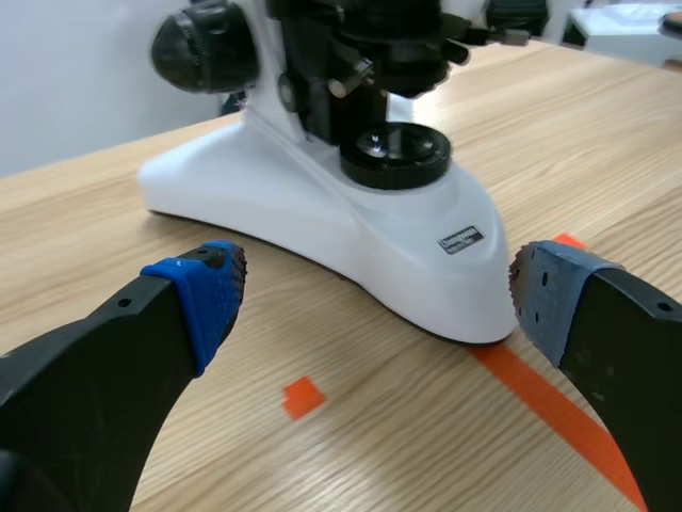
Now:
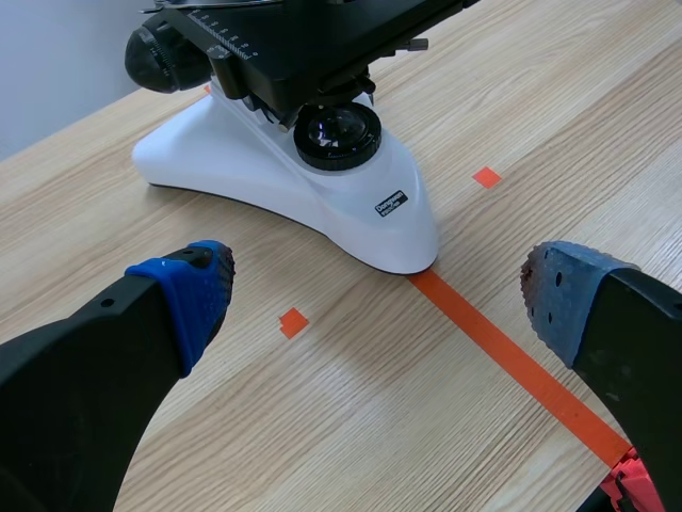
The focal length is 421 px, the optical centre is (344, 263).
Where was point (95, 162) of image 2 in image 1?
[97, 189]
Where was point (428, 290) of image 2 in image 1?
[503, 373]
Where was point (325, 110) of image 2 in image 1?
[382, 125]
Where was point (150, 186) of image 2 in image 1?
[152, 215]
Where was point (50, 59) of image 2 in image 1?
[97, 132]
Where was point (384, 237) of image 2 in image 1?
[450, 282]
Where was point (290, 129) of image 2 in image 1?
[335, 147]
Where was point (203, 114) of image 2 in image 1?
[228, 135]
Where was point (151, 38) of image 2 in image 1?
[188, 23]
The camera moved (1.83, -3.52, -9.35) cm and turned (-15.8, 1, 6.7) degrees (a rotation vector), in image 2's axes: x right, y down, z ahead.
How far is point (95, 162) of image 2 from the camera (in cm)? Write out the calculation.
In image 1: (97, 189)
Lens distortion: small
Corrected for the turn = (97, 189) rotated by (15.8, -1, -6.7) degrees = (51, 93)
Parallax in y = 93 - 162 = -69 px
Pixels from centre = 93 - 263 = -170 px
Depth = (focal length × move down - pixels from centre × move ahead) / parallax = (421 × (-3.52) - (-170) × (-9.35)) / (-69) = (-1481.92 - 1589.5) / (-69) = -3071.42 / (-69) = 44.5 cm
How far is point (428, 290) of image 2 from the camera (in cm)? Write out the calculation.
In image 1: (503, 373)
Lens distortion: small
Corrected for the turn = (503, 373) rotated by (15.8, -1, -6.7) degrees = (495, 236)
Parallax in x = 495 - 428 = 67 px
Pixels from centre = 495 - 344 = 151 px
Depth = (focal length × move right - pixels from centre × move ahead) / parallax = (421 × 1.83 - 151 × (-9.35)) / 67 = (770.43 - (-1411.85)) / 67 = 2182.28 / 67 = 32.6 cm
